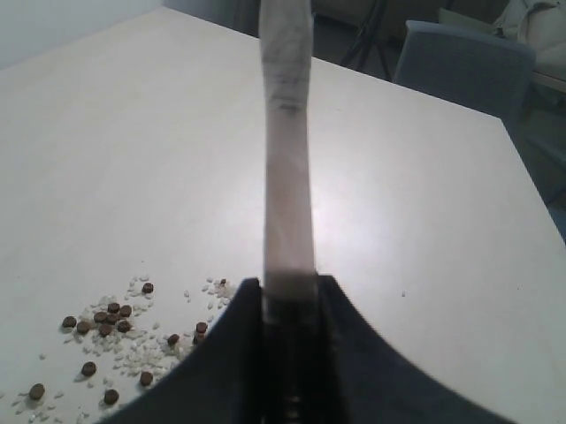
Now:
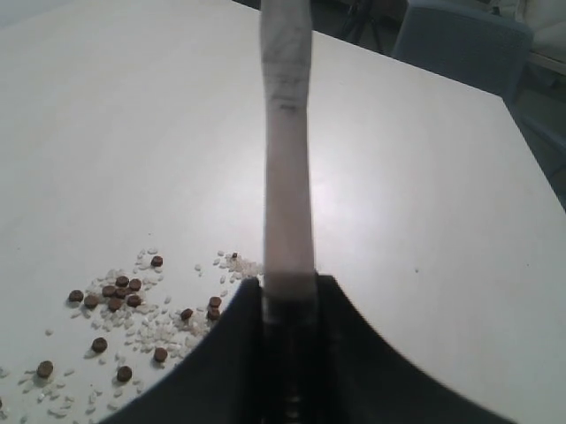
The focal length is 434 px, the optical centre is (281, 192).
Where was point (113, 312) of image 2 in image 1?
[104, 337]
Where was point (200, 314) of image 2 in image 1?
[186, 339]
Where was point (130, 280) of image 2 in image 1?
[121, 306]
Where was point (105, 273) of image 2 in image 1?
[98, 300]
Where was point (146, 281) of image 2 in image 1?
[136, 307]
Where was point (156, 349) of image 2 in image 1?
[143, 373]
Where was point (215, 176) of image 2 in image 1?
[209, 203]
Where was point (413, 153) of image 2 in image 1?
[407, 177]
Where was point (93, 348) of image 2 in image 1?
[82, 372]
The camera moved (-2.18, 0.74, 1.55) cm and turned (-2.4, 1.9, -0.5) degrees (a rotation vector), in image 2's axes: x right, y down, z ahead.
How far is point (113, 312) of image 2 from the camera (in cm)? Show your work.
Match in image 1: (104, 337)
Lens distortion: small
Corrected for the turn = (104, 337) rotated by (2.4, -1.9, 0.5) degrees = (88, 317)
Shift in x = 88 - 113 = -25 px
Pixels from centre = 88 - 281 = -193 px
Depth = (focal length · move right - pixels from centre · move ahead) / shift = (434 · (-2.18) - (-193) · 1.55) / (-25) = (-946.12 - (-299.15)) / (-25) = -646.97 / (-25) = 25.9 cm
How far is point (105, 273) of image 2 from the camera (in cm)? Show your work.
Match in image 1: (98, 300)
Lens distortion: small
Corrected for the turn = (98, 300) rotated by (2.4, -1.9, 0.5) degrees = (82, 281)
Shift in x = 82 - 105 = -23 px
Pixels from centre = 82 - 281 = -199 px
Depth = (focal length · move right - pixels from centre · move ahead) / shift = (434 · (-2.18) - (-199) · 1.55) / (-23) = (-946.12 - (-308.45)) / (-23) = -637.67 / (-23) = 27.7 cm
